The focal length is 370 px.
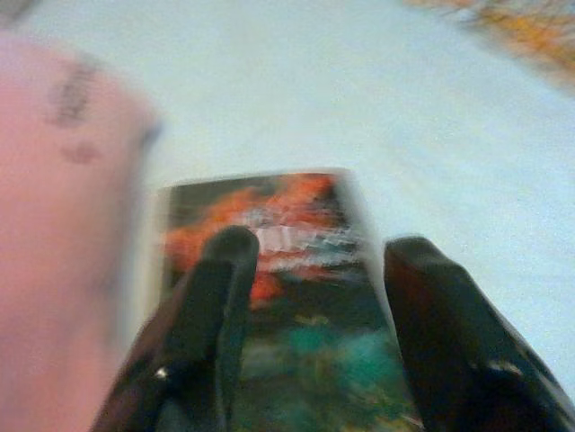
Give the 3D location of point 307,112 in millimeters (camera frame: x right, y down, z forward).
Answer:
(22, -128, 450)

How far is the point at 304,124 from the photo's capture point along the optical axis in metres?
0.425

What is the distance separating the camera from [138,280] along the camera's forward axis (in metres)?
0.252

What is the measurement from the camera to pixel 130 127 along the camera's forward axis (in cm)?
32.4

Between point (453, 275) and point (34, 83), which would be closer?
point (453, 275)

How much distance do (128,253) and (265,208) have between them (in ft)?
0.354

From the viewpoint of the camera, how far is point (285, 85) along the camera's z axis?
1.643 ft

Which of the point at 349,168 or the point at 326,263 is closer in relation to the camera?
the point at 326,263

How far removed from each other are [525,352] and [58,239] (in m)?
0.206

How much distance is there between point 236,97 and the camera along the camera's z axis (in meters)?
0.461

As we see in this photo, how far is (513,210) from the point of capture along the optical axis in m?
0.346

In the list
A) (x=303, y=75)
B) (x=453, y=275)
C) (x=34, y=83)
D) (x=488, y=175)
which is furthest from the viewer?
(x=303, y=75)

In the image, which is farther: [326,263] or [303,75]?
[303,75]

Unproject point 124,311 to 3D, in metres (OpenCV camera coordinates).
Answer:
(-0.106, 0.061, 0.234)

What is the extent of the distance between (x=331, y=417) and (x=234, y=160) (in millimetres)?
247

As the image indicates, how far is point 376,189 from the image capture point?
34.7 centimetres

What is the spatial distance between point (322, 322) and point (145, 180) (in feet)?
0.678

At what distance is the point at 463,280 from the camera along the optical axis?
75 mm

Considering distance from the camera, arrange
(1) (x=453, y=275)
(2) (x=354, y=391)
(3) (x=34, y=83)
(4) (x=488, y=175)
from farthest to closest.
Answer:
1. (4) (x=488, y=175)
2. (3) (x=34, y=83)
3. (2) (x=354, y=391)
4. (1) (x=453, y=275)

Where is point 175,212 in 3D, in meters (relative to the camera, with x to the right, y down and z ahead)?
(-0.091, -0.003, 0.292)

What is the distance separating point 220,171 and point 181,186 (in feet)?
0.141

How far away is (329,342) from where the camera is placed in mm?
215

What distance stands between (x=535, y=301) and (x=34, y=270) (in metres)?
0.322
